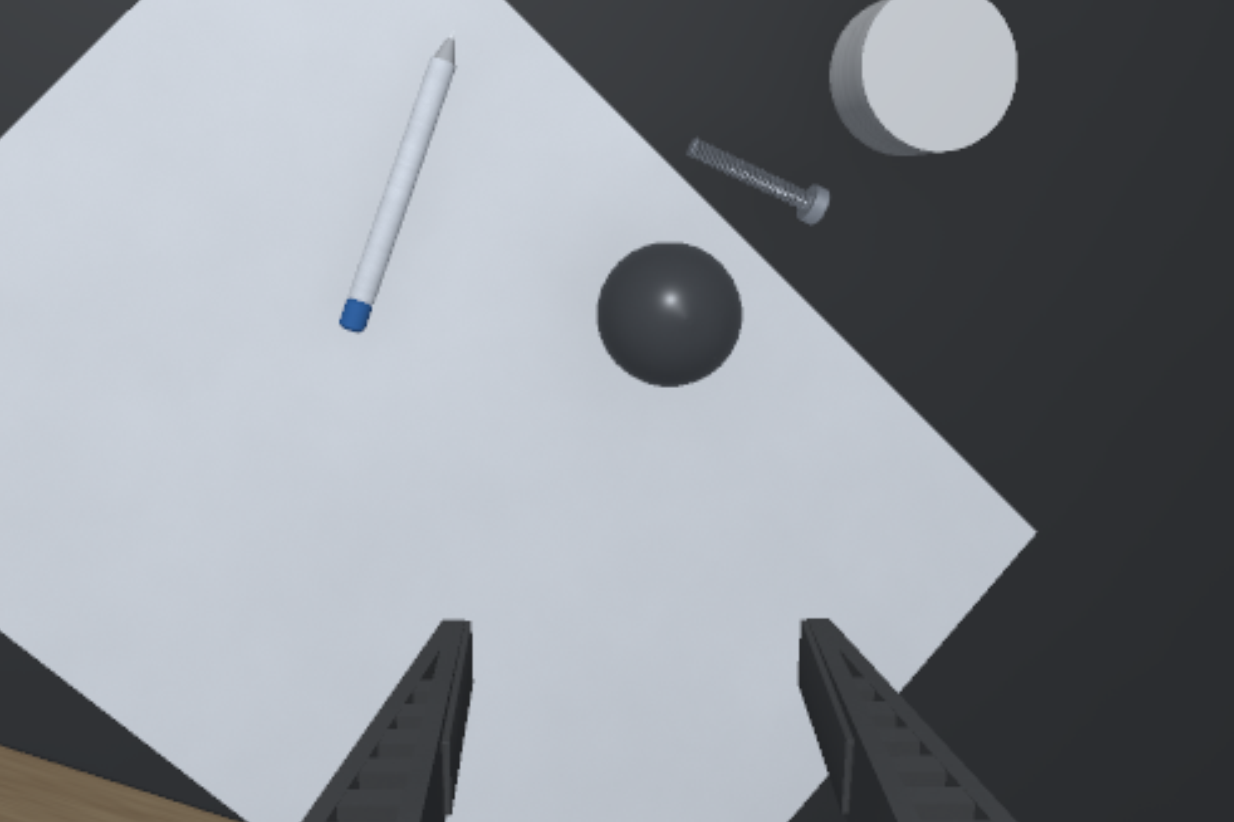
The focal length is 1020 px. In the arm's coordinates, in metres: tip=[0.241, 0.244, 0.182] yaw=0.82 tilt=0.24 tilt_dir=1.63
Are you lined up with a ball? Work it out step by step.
Ball: pixel (669, 315)
Going straight down, the gripper lands at: (545, 479)
Error right in the image: about 0.027 m
Error up in the image: about 0.051 m
Image right, in the arm's axes = (cos(yaw), sin(yaw)) = (cos(0.82), sin(0.82)) = (0.682, 0.731)
Image up, in the arm's axes = (-sin(yaw), cos(yaw)) = (-0.731, 0.682)
Move = error right * image right + error up * image up = 0.027 * (0.682, 0.731) + 0.051 * (-0.731, 0.682) = (-0.019, 0.055) m
Target = tip + move = (0.241, 0.244) + (-0.019, 0.055) = (0.222, 0.299) m
Length of the move = sqrt((-0.019)^2 + 0.055^2) = 0.058 m
Lined up (within 0.02 m)? 0.058 >= 0.02, so no
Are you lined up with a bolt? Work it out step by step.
Bolt: pixel (765, 182)
Going straight down, the gripper lands at: (545, 479)
Error right in the image: about 0.064 m
Error up in the image: about 0.087 m
Image right, in the arm's axes = (cos(yaw), sin(yaw)) = (cos(0.82), sin(0.82)) = (0.682, 0.731)
Image up, in the arm's axes = (-sin(yaw), cos(yaw)) = (-0.731, 0.682)
Move = error right * image right + error up * image up = 0.064 * (0.682, 0.731) + 0.087 * (-0.731, 0.682) = (-0.020, 0.106) m
Target = tip + move = (0.241, 0.244) + (-0.020, 0.106) = (0.221, 0.350) m
Length of the move = sqrt((-0.020)^2 + 0.106^2) = 0.108 m
Lined up (within 0.02 m)? 0.108 >= 0.02, so no
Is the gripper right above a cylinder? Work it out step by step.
Cylinder: pixel (923, 71)
Going straight down, the gripper lands at: (545, 479)
Error right in the image: about 0.105 m
Error up in the image: about 0.117 m
Image right, in the arm's axes = (cos(yaw), sin(yaw)) = (cos(0.82), sin(0.82)) = (0.682, 0.731)
Image up, in the arm's axes = (-sin(yaw), cos(yaw)) = (-0.731, 0.682)
Move = error right * image right + error up * image up = 0.105 * (0.682, 0.731) + 0.117 * (-0.731, 0.682) = (-0.014, 0.157) m
Target = tip + move = (0.241, 0.244) + (-0.014, 0.157) = (0.227, 0.401) m
Length of the move = sqrt((-0.014)^2 + 0.157^2) = 0.158 m
Lined up (within 0.02 m)? 0.158 >= 0.02, so no
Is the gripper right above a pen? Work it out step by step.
Pen: pixel (398, 187)
Going straight down, the gripper lands at: (545, 479)
Error right in the image: about -0.041 m
Error up in the image: about 0.085 m
Image right, in the arm's axes = (cos(yaw), sin(yaw)) = (cos(0.82), sin(0.82)) = (0.682, 0.731)
Image up, in the arm's axes = (-sin(yaw), cos(yaw)) = (-0.731, 0.682)
Move = error right * image right + error up * image up = -0.041 * (0.682, 0.731) + 0.085 * (-0.731, 0.682) = (-0.090, 0.028) m
Target = tip + move = (0.241, 0.244) + (-0.090, 0.028) = (0.151, 0.272) m
Length of the move = sqrt((-0.090)^2 + 0.028^2) = 0.094 m
Lined up (within 0.02 m)? 0.094 >= 0.02, so no
